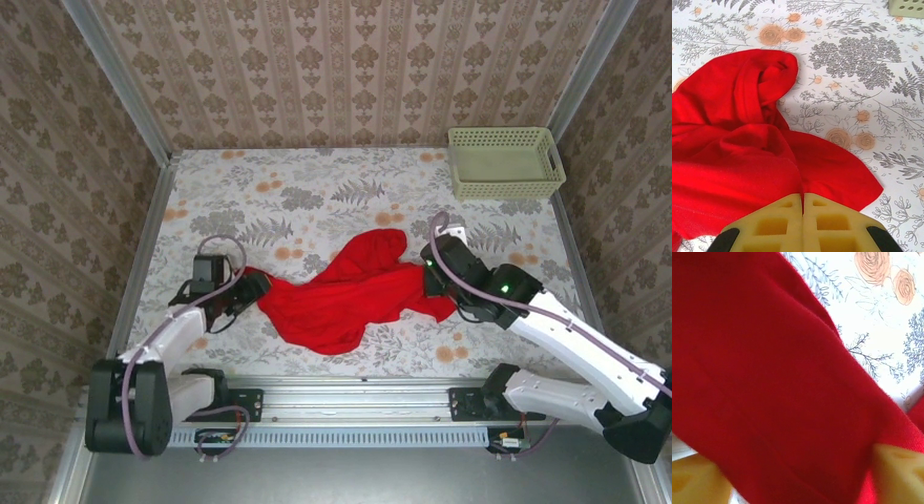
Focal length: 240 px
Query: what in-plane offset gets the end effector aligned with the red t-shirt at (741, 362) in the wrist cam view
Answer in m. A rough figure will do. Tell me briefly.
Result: 0.02 metres to the left and 0.03 metres up, roughly.
